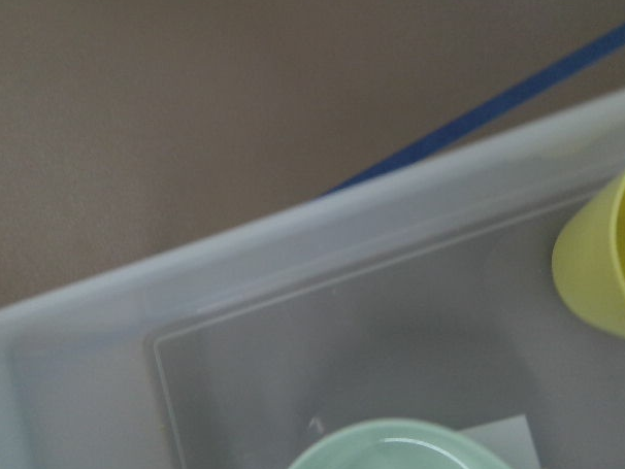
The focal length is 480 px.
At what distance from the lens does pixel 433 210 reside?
0.201m

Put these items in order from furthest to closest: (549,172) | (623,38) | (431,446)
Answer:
(623,38), (431,446), (549,172)

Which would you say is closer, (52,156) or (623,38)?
(623,38)

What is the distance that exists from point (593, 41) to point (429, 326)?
0.169 m

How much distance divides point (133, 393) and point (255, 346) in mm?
68

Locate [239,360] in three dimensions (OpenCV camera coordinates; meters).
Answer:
(-0.037, 0.064, 0.244)

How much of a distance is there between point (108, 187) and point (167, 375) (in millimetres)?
109

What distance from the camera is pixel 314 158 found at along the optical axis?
0.840 ft

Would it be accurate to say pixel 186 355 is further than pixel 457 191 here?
Yes

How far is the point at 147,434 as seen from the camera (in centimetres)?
24.3

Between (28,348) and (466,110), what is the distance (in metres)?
0.228

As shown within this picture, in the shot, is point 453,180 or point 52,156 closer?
point 453,180

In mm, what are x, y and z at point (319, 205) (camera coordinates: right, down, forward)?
(2, -9, 147)

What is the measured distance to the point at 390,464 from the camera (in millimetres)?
227

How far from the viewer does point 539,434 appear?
0.222 m

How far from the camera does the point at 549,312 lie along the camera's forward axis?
229 millimetres

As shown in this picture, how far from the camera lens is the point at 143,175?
0.267 meters

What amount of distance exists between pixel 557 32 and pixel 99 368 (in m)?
0.296

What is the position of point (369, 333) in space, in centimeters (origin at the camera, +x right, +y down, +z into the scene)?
(2.8, 4.9, 23.8)

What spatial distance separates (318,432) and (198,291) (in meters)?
0.093

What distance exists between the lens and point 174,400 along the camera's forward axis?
0.245 metres

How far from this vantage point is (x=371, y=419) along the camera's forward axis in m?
0.232

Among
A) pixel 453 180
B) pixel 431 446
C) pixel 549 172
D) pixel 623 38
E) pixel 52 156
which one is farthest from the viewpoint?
pixel 52 156
